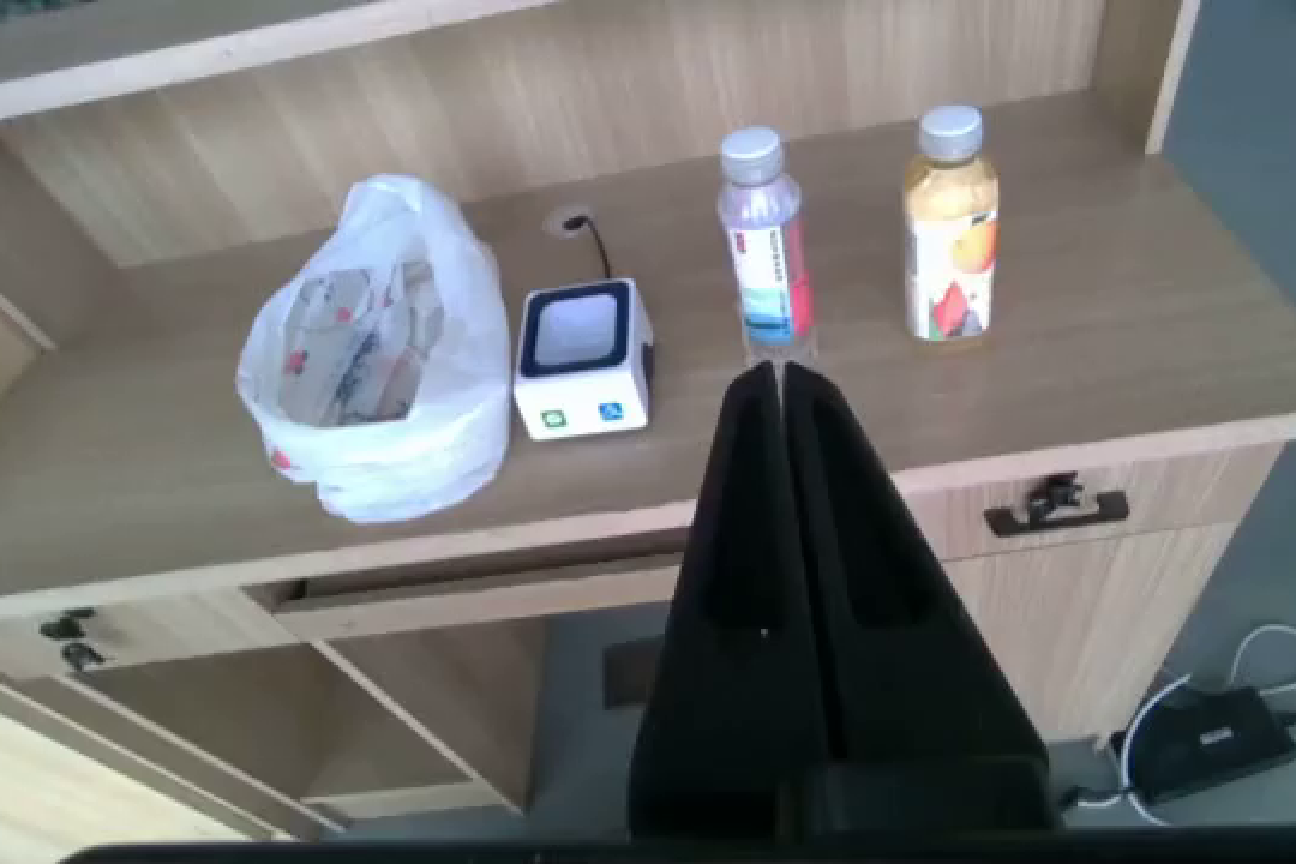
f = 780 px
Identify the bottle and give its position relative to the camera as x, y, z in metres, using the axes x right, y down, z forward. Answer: (0.154, -0.167, 0.514)
